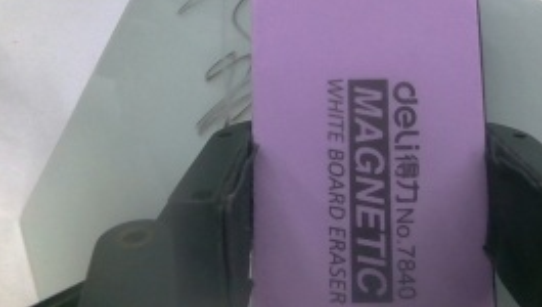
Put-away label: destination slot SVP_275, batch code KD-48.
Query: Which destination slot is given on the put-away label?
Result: The destination slot is SVP_275.
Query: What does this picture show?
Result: A purple deli magnetic whiteboard eraser sits between the dark jaws of a gripper, above a pale surface with some dark scribbled lines on it.
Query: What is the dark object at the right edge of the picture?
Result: It is one of the gripper's jaws.
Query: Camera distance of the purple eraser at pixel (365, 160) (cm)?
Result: Approximately 9.0 cm
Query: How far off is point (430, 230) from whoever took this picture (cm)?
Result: Approximately 8.8 cm
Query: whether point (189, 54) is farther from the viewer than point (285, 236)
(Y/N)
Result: Y
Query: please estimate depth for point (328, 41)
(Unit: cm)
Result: Approximately 9.2 cm
